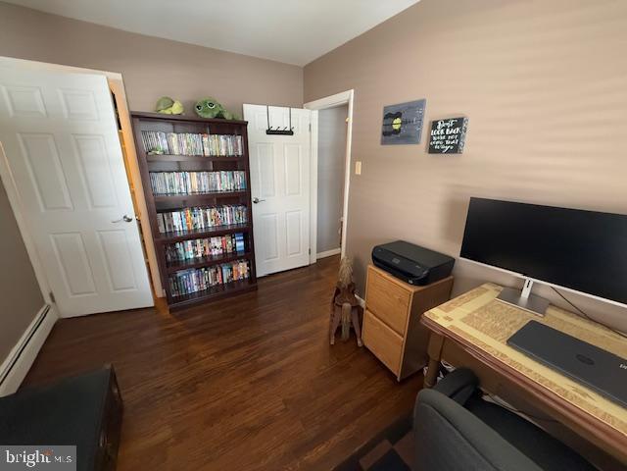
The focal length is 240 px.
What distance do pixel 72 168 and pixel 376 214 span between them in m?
2.61

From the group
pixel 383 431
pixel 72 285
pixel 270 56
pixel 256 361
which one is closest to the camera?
pixel 383 431

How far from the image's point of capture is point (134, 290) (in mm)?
2426

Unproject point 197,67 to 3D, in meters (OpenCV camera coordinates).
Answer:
(-1.15, -1.67, 2.43)

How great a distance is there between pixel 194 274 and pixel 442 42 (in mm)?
2842

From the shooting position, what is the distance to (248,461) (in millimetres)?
1250

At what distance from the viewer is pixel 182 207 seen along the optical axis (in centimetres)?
254

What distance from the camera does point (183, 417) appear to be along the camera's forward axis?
146 cm

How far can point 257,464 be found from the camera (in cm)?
124

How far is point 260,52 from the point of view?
257cm

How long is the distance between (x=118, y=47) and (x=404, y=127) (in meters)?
2.49

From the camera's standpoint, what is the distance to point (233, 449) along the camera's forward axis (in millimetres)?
1300

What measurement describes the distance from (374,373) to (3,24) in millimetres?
3646

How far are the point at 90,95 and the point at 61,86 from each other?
174 millimetres

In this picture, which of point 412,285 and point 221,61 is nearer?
point 412,285

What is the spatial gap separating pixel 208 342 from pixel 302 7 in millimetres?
2668

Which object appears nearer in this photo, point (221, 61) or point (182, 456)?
point (182, 456)

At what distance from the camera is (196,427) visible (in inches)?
55.3

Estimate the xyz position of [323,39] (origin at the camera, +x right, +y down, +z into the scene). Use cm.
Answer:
(9, -179, 224)

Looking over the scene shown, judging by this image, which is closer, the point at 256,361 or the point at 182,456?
the point at 182,456

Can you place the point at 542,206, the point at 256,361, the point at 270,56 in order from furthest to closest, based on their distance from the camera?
1. the point at 270,56
2. the point at 256,361
3. the point at 542,206

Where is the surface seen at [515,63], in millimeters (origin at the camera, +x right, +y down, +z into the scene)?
(1029, -875, 1243)

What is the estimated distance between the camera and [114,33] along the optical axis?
80.9 inches
